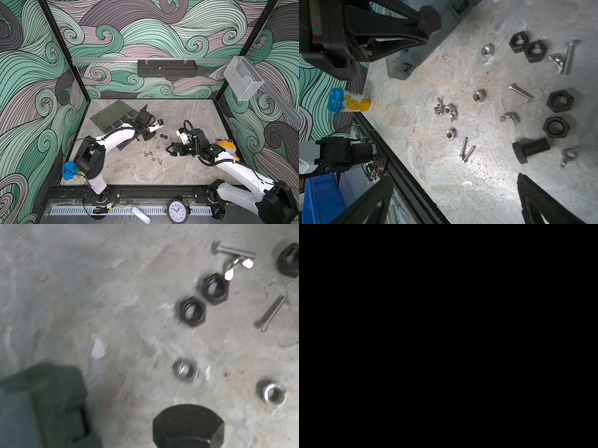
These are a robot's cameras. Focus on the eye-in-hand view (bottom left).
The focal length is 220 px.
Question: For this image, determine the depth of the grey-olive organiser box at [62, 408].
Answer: 7.5in

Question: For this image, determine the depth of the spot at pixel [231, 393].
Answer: 7.6in

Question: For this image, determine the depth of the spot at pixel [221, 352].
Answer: 7.7in

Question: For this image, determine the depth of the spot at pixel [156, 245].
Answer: 8.7in

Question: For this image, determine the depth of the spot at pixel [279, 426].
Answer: 7.0in

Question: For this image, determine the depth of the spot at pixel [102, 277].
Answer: 9.4in

